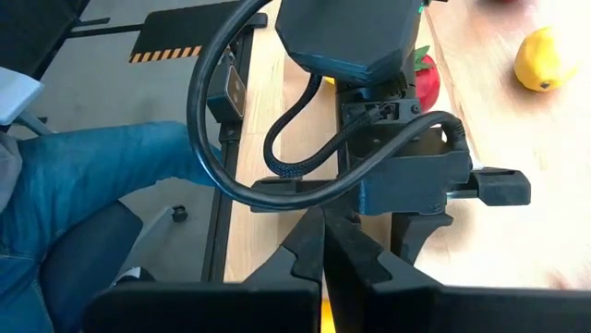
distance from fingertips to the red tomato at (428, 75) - 0.208 meters.
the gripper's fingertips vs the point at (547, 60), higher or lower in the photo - Lower.
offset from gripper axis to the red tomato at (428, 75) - Right by 0.104 meters, then up by 0.039 meters.
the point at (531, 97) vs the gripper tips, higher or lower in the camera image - Higher.
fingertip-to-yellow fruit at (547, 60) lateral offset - Right by 0.220 meters.
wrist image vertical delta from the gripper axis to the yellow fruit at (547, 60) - Up by 0.052 meters.
